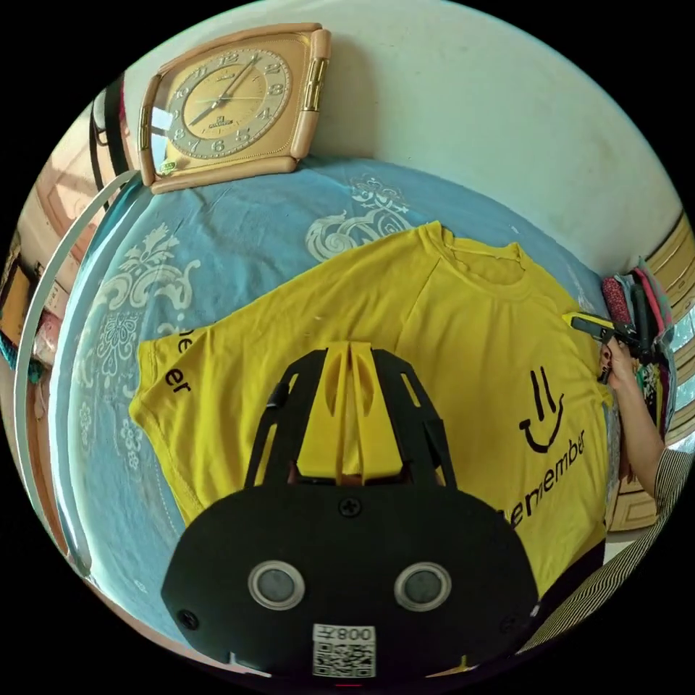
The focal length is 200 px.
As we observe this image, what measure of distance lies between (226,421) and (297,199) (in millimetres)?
410

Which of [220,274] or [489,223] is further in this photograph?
[489,223]

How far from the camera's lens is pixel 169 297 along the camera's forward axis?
0.235 meters

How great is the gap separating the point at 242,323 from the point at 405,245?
286mm

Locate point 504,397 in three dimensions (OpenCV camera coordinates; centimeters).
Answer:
(24.5, 7.0, 26.4)

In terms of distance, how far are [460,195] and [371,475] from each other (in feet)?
2.441

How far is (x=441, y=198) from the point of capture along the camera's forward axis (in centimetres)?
42.3

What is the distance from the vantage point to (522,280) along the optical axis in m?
0.355

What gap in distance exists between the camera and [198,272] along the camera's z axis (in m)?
0.254

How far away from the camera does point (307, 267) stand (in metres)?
0.284

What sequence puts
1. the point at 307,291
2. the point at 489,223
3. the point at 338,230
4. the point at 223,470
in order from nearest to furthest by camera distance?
the point at 223,470 < the point at 307,291 < the point at 338,230 < the point at 489,223

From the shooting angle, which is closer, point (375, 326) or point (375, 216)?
point (375, 326)

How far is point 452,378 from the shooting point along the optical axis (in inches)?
10.09

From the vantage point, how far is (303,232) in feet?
1.006

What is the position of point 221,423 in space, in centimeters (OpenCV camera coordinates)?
(-14.2, 7.7, 19.2)

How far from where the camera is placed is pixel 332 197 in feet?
1.151

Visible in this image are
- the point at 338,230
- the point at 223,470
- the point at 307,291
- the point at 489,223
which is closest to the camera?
the point at 223,470

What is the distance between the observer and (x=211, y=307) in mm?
242

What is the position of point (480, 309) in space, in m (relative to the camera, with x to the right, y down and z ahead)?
(0.228, -0.077, 0.308)

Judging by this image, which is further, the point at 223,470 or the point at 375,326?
the point at 375,326

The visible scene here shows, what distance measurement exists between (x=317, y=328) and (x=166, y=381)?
201 mm

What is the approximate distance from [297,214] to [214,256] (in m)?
0.167
